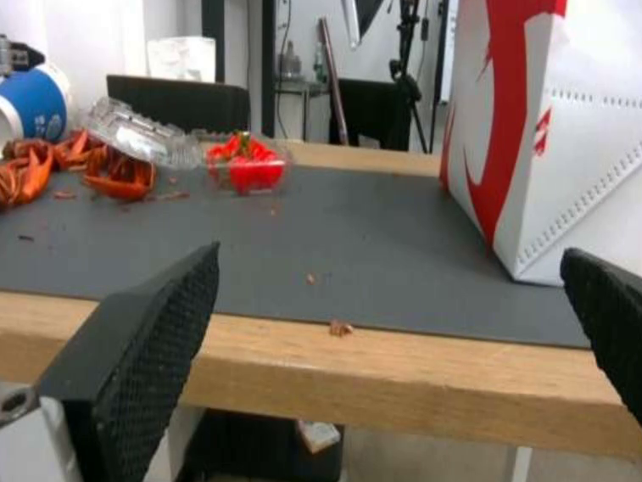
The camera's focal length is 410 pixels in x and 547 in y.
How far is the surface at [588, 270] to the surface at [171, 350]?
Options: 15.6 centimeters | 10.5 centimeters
10.5 centimeters
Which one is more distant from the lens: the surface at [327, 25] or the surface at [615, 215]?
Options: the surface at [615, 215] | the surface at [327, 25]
the surface at [327, 25]
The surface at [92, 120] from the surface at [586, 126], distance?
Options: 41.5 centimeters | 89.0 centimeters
41.5 centimeters
